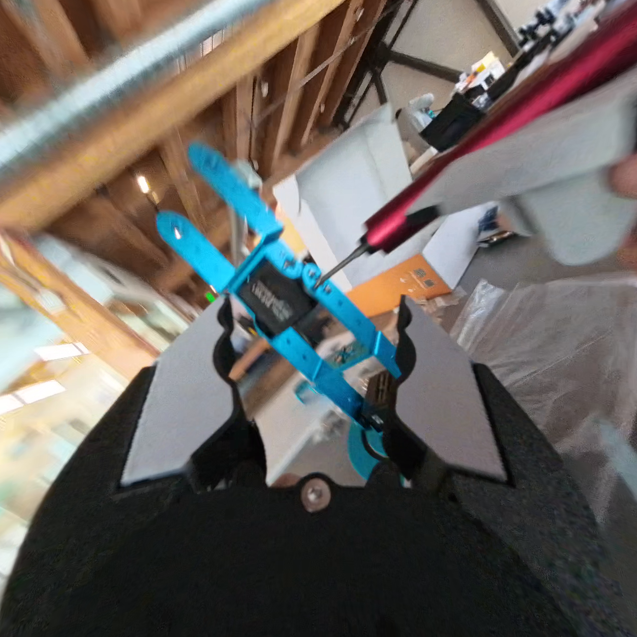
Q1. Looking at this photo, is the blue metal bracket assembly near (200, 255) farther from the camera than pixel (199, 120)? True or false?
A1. false

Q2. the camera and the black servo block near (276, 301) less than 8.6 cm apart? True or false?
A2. false

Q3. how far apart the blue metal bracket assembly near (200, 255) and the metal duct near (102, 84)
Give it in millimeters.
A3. That's roughly 2849 mm.

